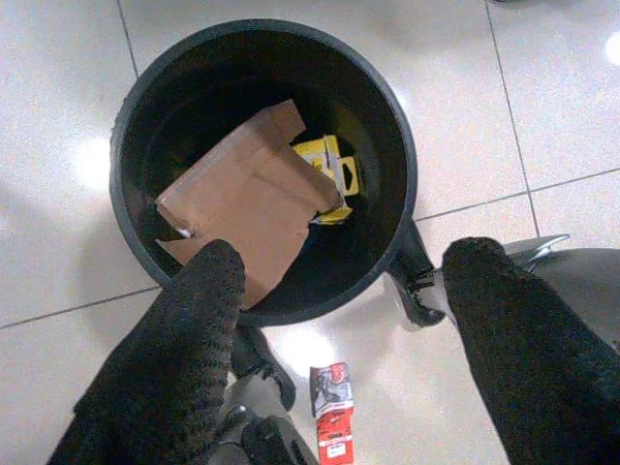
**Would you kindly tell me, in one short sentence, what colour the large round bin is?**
The bin is black.

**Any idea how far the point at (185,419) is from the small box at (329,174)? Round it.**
0.40 metres.

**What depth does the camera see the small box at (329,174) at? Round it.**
0.45 metres.

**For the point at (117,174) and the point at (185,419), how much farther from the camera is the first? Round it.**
0.24 metres.

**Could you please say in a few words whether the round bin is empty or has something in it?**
Has something in it

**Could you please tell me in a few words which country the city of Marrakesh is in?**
Morocco, in North Africa

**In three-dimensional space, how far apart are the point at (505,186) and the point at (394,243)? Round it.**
0.39 metres.

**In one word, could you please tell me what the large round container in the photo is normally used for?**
Rubbish

